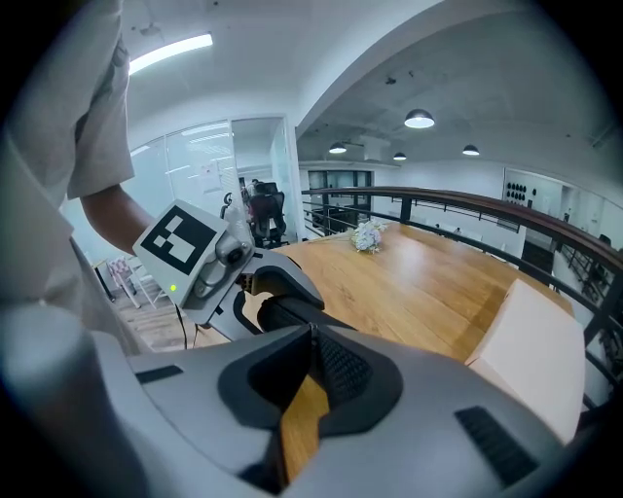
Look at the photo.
<question>Give an estimate of the distance between pixel (414,170) and the case located at (285,309). Measure in mm. Number only.</question>
<answer>6687</answer>
<question>Is the case located at (285,309) more distant from the camera than 200 mm?</question>
<answer>No</answer>
<question>Please report the distance between the lens and pixel (306,258). Measure in mm. Number only.</question>
<answer>525</answer>
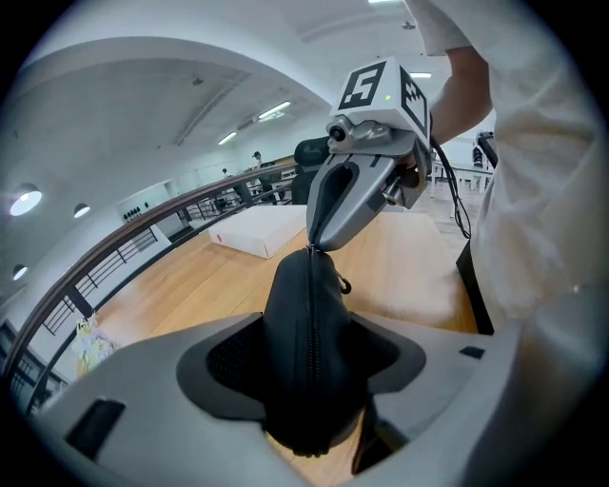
<question>Give an estimate of the distance between pixel (236,324) and pixel (260,228). Measure in mm. Number only.</question>
<answer>320</answer>
<question>Is pixel (236,324) more distant from the camera than 50 mm?</question>
<answer>Yes</answer>
<question>Please report the distance between the lens and pixel (260,228). Measure in mm. Number only.</question>
<answer>379</answer>
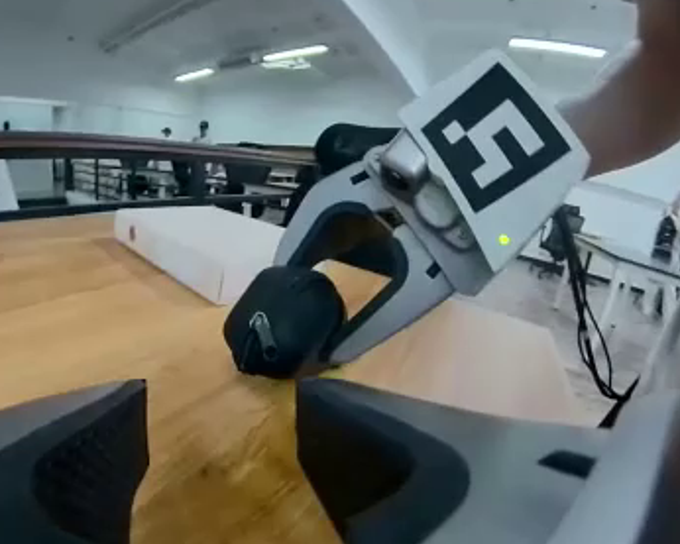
<question>Give an estimate of the distance between the case located at (280,317) and pixel (303,136). Measure in mm. Number only.</question>
<answer>5156</answer>
<question>Is the case located at (280,317) more distant from the camera than 300 mm?</question>
<answer>No</answer>
<question>Please report the distance between the lens and pixel (421,138). Measure in mm. Number only.</question>
<answer>150</answer>
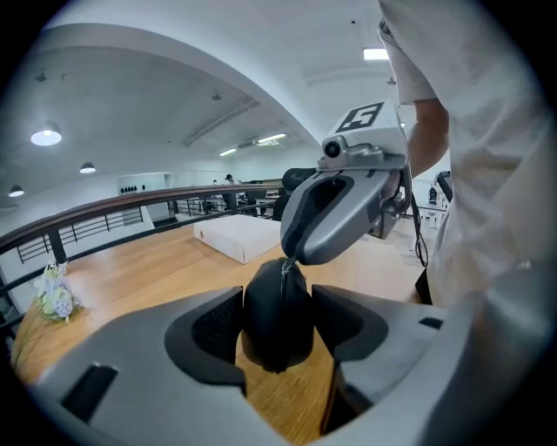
<question>Give an estimate of the distance between pixel (355,235) and pixel (286,131). Measure in mm. Number only.</question>
<answer>5064</answer>
<question>Is pixel (355,235) more distant from the camera than 60 mm?</question>
<answer>Yes</answer>
<question>Please report the distance between the lens and pixel (274,101). Measure in mm. Number only.</question>
<answer>1392</answer>
